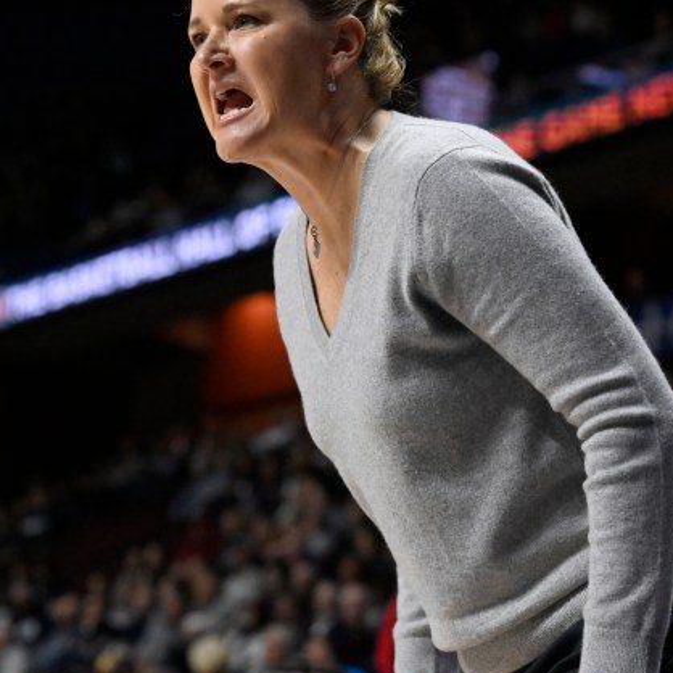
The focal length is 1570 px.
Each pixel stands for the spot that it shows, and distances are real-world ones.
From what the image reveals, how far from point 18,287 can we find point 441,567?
16408 mm

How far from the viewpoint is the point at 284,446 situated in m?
14.3

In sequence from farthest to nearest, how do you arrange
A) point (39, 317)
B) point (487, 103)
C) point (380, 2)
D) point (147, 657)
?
point (39, 317) > point (487, 103) > point (147, 657) > point (380, 2)

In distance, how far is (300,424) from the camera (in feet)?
51.0

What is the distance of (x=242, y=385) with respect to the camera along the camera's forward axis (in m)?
19.5

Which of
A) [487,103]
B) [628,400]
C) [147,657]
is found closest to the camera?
[628,400]

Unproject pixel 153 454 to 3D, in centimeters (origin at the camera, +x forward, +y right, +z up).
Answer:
(1718, -199, -129)

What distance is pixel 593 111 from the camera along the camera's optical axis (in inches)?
478

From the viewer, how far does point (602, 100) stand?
12.1 m

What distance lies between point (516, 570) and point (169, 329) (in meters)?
18.5

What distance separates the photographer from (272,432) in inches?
598

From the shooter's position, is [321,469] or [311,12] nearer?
[311,12]

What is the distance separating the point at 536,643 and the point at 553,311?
1.08 ft

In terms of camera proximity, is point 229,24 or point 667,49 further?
point 667,49

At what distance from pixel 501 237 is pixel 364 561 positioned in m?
8.23

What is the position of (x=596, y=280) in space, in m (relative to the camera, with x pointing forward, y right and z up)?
(1.45, 0.24, 0.05)

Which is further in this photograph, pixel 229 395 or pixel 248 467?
pixel 229 395

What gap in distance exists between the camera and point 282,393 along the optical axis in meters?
18.9

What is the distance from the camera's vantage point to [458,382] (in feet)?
4.98

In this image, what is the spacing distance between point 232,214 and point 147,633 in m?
4.98

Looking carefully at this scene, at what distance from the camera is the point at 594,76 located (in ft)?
40.1

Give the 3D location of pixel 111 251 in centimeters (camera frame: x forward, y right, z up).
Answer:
(1654, -235, 89)

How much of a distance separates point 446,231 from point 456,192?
0.12 feet
